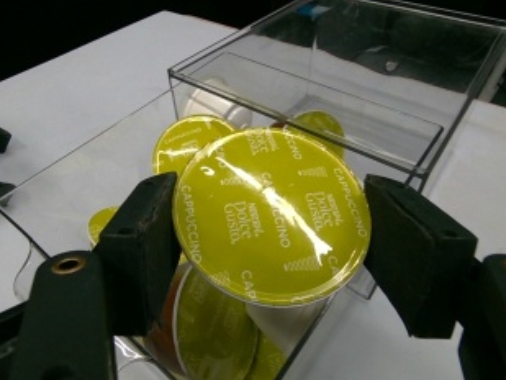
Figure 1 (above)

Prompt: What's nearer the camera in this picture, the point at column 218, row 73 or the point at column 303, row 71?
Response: the point at column 218, row 73

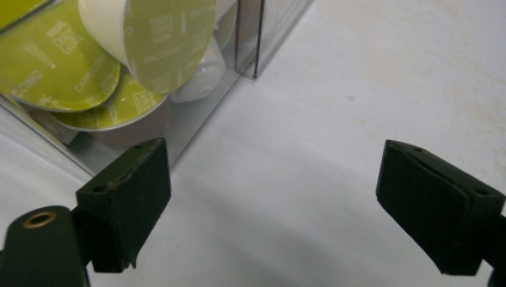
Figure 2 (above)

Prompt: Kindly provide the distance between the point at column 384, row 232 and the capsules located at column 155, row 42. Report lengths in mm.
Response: 137 mm

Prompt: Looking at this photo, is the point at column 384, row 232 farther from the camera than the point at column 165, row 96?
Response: yes

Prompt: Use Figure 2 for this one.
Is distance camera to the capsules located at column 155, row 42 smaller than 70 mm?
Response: no

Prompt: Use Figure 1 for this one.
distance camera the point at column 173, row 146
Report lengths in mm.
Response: 194 mm

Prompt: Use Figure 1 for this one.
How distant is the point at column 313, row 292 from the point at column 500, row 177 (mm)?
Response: 301 mm

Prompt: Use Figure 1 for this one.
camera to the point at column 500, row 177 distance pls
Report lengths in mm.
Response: 305 mm

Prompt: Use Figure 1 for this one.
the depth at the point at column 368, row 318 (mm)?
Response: 220 mm

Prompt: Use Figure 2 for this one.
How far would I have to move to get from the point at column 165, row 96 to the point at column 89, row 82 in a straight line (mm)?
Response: 27 mm

